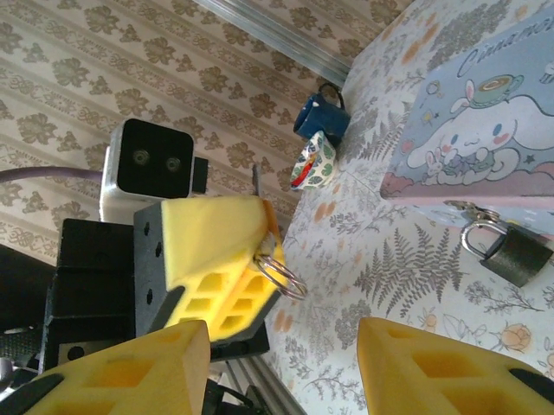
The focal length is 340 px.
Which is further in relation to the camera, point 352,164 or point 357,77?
point 357,77

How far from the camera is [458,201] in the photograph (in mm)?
214

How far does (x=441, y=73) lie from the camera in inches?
11.18

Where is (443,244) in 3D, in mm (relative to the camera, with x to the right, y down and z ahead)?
(150, 34, 307)

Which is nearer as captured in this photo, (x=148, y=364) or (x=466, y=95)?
(x=148, y=364)

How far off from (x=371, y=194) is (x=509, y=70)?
26.6 centimetres

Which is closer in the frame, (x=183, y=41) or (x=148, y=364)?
(x=148, y=364)

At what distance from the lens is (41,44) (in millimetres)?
713

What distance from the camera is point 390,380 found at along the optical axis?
6.9cm

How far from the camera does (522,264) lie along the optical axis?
21.5 centimetres

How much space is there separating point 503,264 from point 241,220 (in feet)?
0.631

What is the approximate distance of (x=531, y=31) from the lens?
210 millimetres

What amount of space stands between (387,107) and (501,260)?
1.239ft

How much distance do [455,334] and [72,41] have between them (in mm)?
884

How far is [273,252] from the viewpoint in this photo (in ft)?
0.385

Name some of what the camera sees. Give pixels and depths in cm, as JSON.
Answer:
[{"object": "tin", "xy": [485, 147], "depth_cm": 20.6}]

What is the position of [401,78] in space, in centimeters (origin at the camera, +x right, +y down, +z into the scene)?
(19.5, -20.7, 53.8)

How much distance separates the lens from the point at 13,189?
67.1cm
